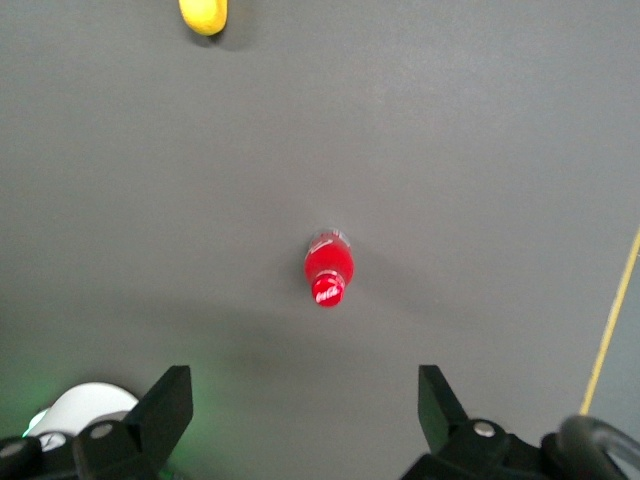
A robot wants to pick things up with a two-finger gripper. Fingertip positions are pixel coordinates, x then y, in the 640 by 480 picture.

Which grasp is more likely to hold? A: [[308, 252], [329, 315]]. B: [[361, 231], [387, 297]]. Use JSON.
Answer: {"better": "A", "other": "misses"}

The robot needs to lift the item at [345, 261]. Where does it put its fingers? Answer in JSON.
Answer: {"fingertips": [[288, 283], [366, 276]]}

